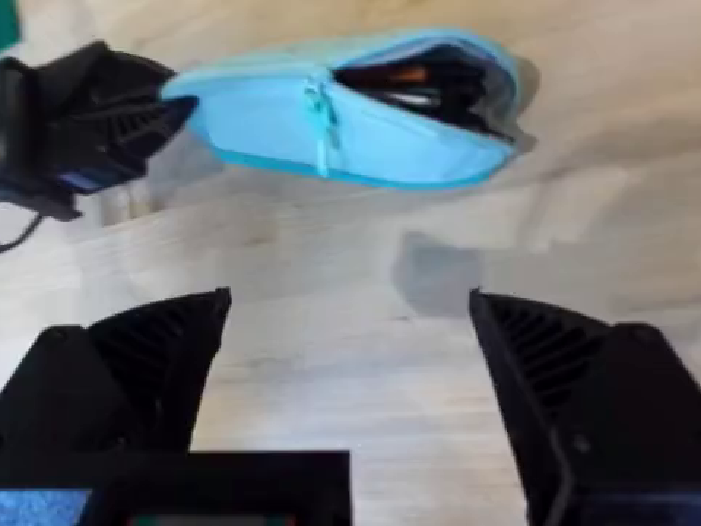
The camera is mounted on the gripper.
The point at (349, 205) and the point at (695, 135): distance?
A) 0.052 meters
B) 0.443 meters
C) 0.216 meters
D) 0.106 meters
C
How far is the point at (456, 43) from where the picture was taken?
A) 0.563 meters
B) 1.181 meters
C) 0.268 meters
D) 2.479 meters
C
What's the depth of the point at (349, 205) in this frame?
A) 0.585 meters
B) 0.877 meters
C) 0.389 meters
C
What's the range from the camera to the point at (257, 379)?
A) 0.275 meters
B) 0.434 meters
B
Measured from the camera, is the point at (695, 135) farther than the point at (13, 439)?
A) No
B) Yes
B
Any idea how far the point at (456, 43) is from the point at (652, 231)?
A) 0.288 meters
B) 0.163 meters
C) 0.092 meters
B
